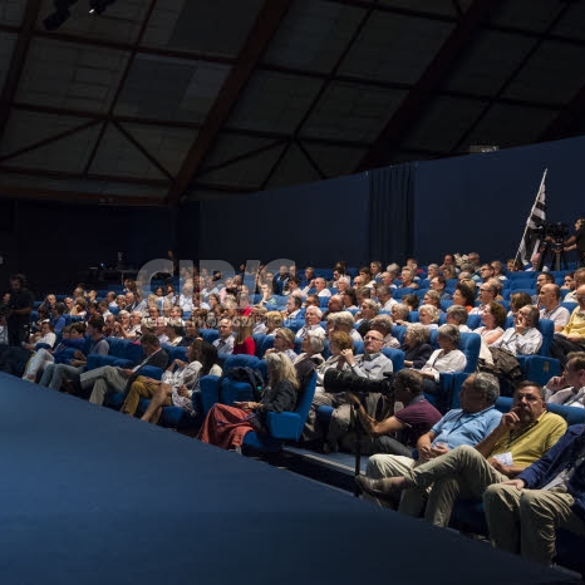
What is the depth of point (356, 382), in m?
4.469
